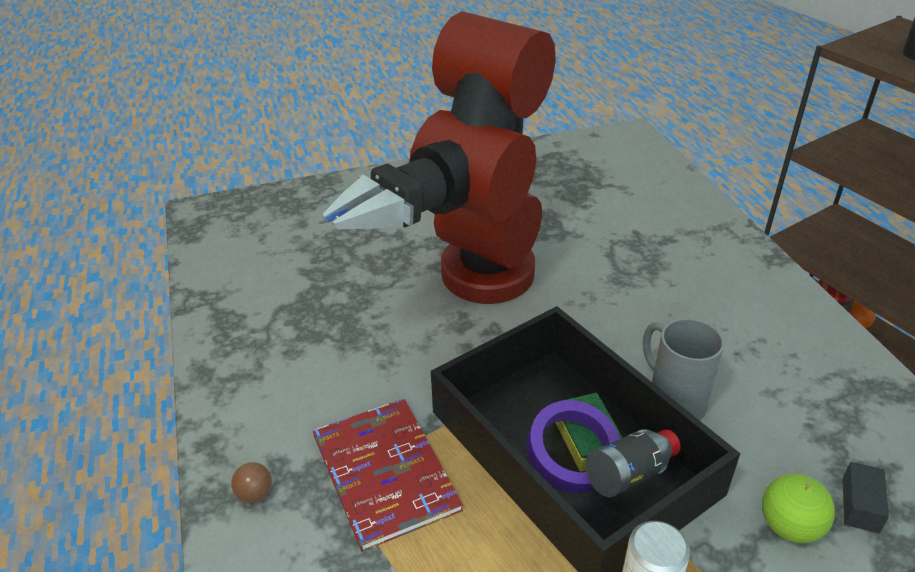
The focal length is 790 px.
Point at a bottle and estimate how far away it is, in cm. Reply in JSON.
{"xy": [630, 460], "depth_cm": 82.1}
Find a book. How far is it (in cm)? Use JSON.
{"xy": [386, 474], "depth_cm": 91.8}
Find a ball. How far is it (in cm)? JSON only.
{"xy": [251, 482], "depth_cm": 87.9}
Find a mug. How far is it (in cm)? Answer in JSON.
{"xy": [683, 370], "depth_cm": 92.6}
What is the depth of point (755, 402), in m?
1.009
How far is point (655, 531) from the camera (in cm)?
71.4
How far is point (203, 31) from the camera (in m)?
3.977
